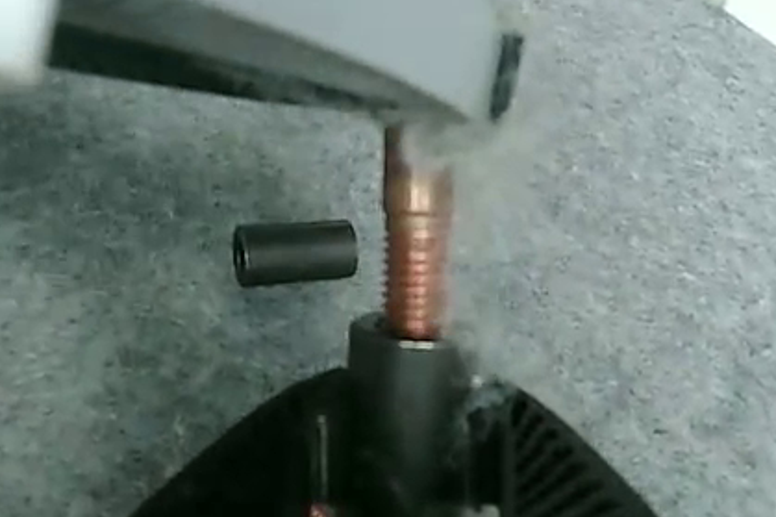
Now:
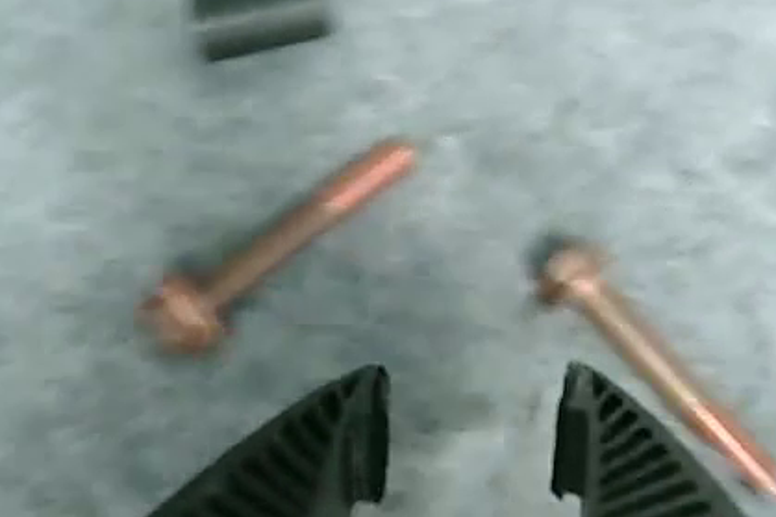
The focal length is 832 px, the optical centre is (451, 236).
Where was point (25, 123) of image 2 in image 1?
[77, 319]
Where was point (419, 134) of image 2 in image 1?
hidden
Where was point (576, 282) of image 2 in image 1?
hidden
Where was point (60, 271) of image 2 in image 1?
[86, 454]
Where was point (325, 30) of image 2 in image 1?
[351, 272]
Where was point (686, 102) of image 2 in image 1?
[653, 369]
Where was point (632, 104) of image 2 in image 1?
[607, 364]
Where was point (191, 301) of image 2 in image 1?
hidden
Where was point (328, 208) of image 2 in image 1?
hidden
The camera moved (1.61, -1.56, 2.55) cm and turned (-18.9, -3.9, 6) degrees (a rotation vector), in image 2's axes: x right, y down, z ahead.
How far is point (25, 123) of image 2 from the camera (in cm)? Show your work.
Same point in image 1: (77, 319)
Lens distortion: small
Without the rotation = (77, 319) rotated by (18.9, 3.9, -6) degrees = (135, 79)
Shift in x = 135 - 25 = 110 px
Pixels from centre = 135 - 451 = -316 px
Depth = (focal length * move right - pixels from centre * move ahead) / shift = (832 * 1.61 - (-316) * 2.55) / 110 = (1339.52 - (-805.8)) / 110 = 2145.32 / 110 = 19.5 cm
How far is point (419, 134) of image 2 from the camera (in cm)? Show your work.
Same point in image 1: hidden, so can't triangulate
Depth ≈ 21.1 cm
